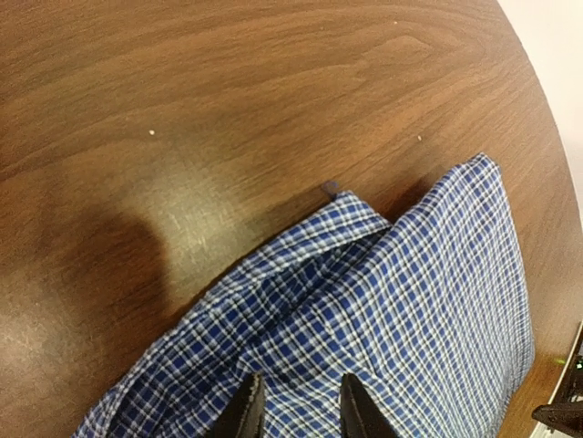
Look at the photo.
Q: I want to touch the cloth located at (428,302). How should I move, in my own frame?
A: Should be 5.6 centimetres to the right, 0.6 centimetres up and 3.7 centimetres forward.
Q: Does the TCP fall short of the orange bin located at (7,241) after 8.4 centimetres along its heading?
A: This image doesn't seem to have an orange bin in it.
